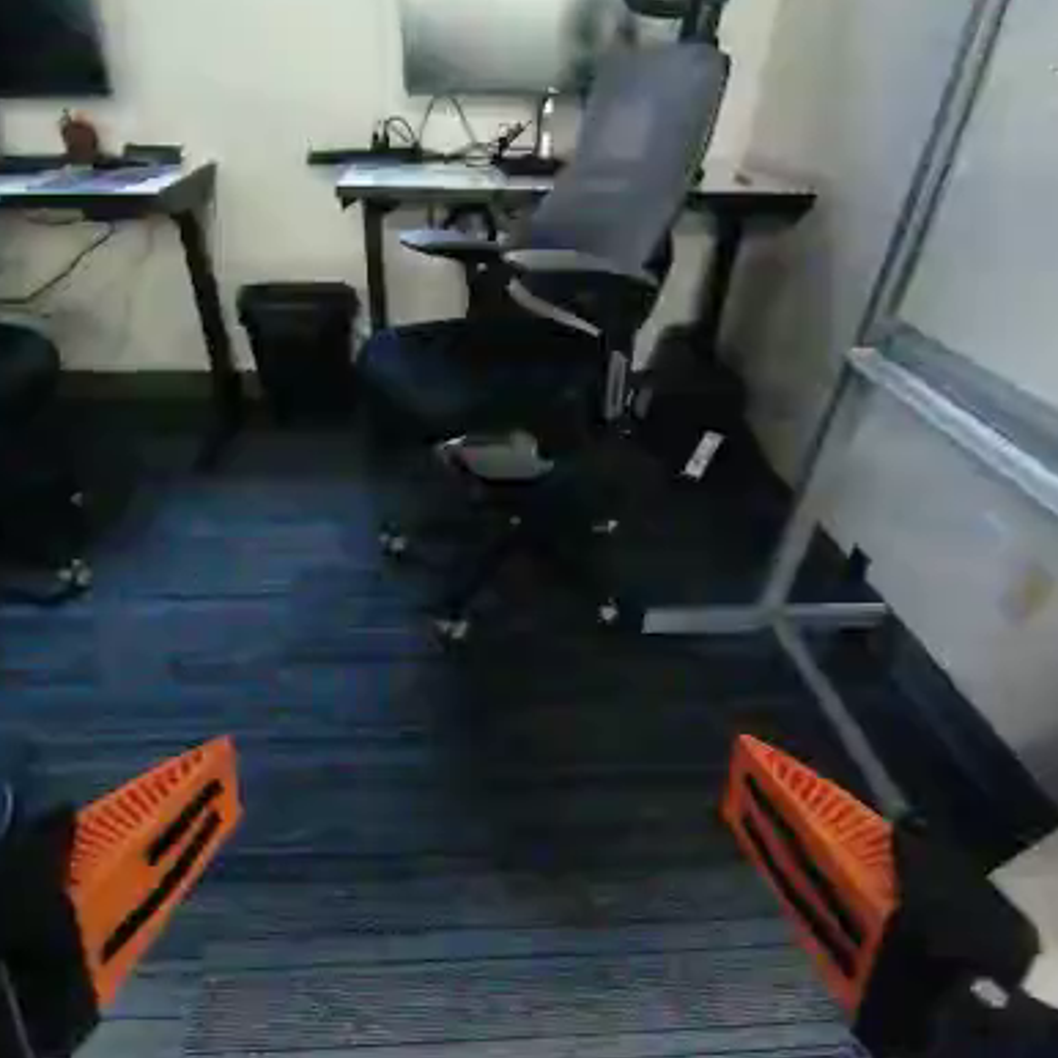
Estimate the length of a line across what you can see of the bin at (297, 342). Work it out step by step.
True span ≈ 43.9 cm
Edge pixels: (297, 283), (297, 417)
Span in pixels = 417 - 283 = 134 px
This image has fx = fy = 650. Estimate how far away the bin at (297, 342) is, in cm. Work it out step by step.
Depth = focal length · true span / span in pixels = 650 · 43.9 / 134 = 212.9 cm
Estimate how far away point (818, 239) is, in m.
1.73
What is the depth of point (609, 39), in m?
1.77
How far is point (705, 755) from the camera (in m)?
1.26
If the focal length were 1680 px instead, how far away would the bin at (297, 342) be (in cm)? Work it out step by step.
Depth = focal length · true span / span in pixels = 1680 · 43.9 / 134 = 550.4 cm
